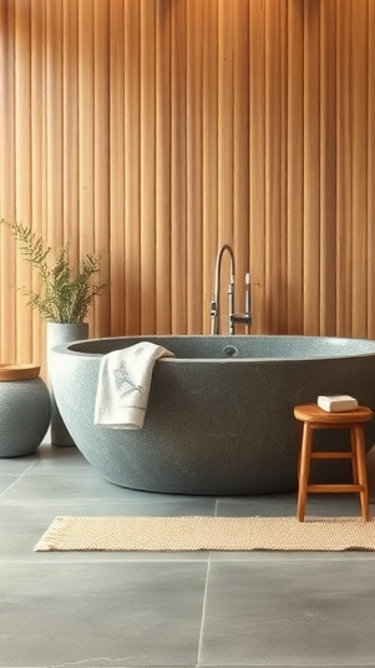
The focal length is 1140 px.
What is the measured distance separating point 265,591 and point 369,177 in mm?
3187

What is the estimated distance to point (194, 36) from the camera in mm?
5990

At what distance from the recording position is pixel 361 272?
596cm

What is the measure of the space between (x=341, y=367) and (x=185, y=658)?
1.99 meters

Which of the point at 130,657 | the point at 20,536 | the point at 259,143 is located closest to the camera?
the point at 130,657

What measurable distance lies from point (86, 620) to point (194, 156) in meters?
3.46

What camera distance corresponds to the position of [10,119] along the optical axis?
19.9 feet

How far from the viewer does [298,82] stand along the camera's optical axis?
5960mm

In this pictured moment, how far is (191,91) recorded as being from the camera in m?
6.00

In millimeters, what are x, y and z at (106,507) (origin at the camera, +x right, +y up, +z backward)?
(-311, -669, -4402)

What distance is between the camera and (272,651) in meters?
2.72

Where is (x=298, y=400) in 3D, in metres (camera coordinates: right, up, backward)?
(0.43, -0.26, -4.39)

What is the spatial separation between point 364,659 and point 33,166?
3.97 metres

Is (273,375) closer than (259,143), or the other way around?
(273,375)

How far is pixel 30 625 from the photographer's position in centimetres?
295

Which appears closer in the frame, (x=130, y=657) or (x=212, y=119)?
(x=130, y=657)

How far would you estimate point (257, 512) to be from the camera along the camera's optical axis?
429 centimetres

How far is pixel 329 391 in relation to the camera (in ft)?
14.6

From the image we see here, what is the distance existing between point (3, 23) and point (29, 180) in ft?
2.68

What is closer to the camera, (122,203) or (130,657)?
(130,657)

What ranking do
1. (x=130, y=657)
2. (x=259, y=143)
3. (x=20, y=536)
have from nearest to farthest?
(x=130, y=657) → (x=20, y=536) → (x=259, y=143)

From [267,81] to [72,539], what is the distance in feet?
9.91

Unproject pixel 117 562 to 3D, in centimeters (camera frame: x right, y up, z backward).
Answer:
(-22, -72, -360)
